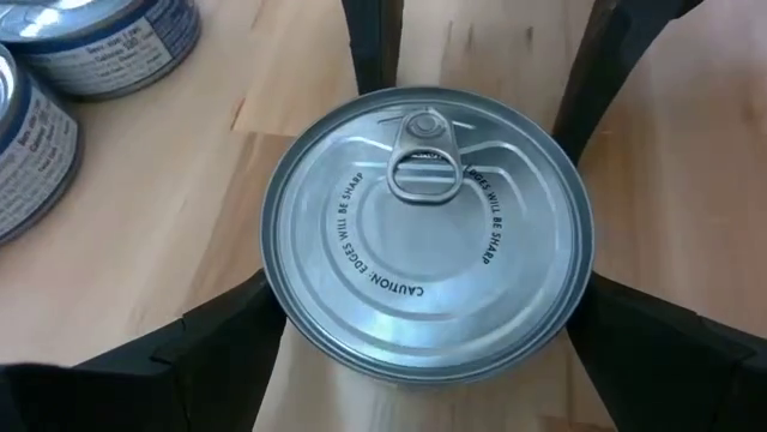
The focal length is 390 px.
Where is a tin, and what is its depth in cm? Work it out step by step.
Position in the image: (427, 226)
Opposite edges: (261, 235), (592, 235)
Apparent size = 592 - 261 = 331 px
Physical size ≈ 8.1 cm
Depth = focal length × physical size / apparent size = 390 × 8.1 / 331 = 9.5 cm
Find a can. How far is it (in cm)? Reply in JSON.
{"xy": [102, 47], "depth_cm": 16.1}
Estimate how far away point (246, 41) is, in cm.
20.0
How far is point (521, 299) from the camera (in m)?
0.089
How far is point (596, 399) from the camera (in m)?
0.115
